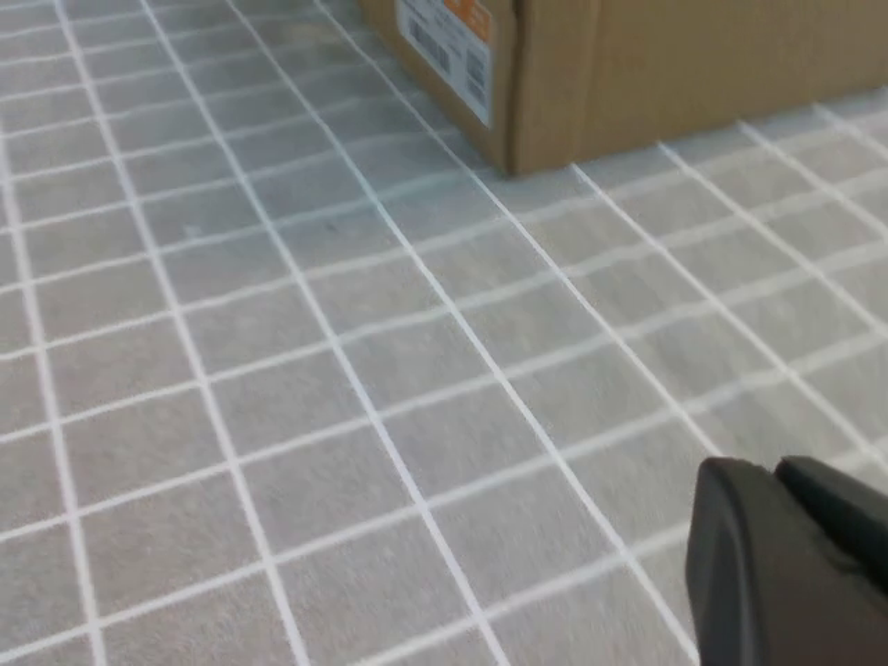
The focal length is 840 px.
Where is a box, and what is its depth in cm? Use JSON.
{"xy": [552, 83], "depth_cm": 35.1}
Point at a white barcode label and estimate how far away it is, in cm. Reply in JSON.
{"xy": [448, 31], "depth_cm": 39.0}
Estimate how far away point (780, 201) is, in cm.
37.9
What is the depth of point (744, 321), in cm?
32.5
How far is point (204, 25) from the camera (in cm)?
49.9
